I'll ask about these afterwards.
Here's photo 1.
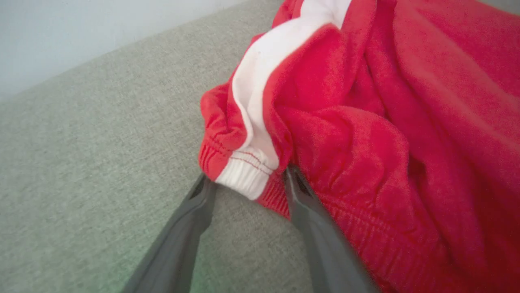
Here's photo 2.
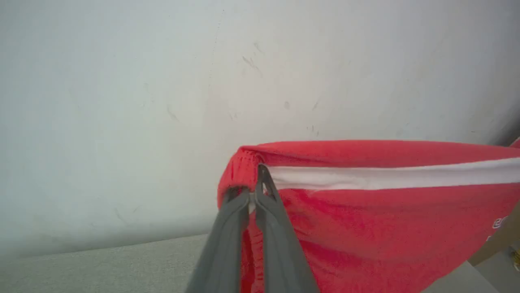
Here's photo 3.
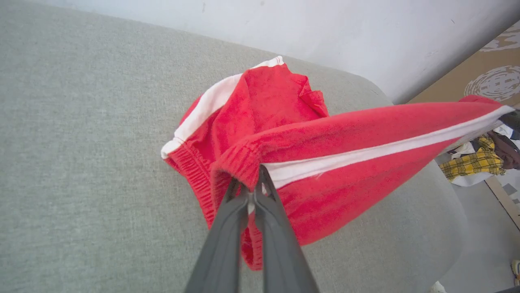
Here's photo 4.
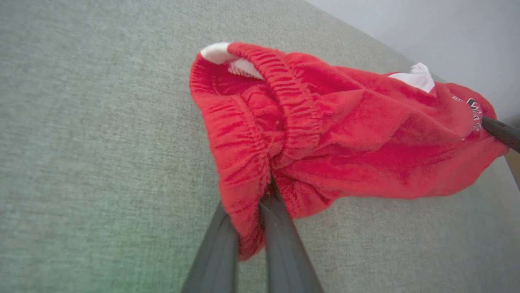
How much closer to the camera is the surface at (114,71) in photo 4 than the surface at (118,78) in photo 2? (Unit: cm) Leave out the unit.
16.9
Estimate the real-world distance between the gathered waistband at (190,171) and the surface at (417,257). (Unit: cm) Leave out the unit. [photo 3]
35.3
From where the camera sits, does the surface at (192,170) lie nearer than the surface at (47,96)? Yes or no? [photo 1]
yes
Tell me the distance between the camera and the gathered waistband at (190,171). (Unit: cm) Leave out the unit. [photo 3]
18.4
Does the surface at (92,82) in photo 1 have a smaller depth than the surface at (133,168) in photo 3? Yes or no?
yes
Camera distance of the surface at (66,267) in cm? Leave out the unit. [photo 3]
12.7
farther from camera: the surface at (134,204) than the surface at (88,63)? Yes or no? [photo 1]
no
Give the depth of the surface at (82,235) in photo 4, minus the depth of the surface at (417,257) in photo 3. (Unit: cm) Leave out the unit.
-21.0
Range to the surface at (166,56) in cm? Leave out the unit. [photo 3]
27.6
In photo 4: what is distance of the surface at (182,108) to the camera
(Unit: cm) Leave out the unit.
11.9
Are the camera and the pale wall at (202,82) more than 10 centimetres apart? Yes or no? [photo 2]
yes
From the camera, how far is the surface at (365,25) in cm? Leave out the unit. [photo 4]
42.7
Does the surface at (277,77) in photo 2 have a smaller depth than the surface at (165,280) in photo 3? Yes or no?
no
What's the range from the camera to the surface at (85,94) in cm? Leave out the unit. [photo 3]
19.3
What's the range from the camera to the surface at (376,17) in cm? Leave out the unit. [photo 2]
32.9
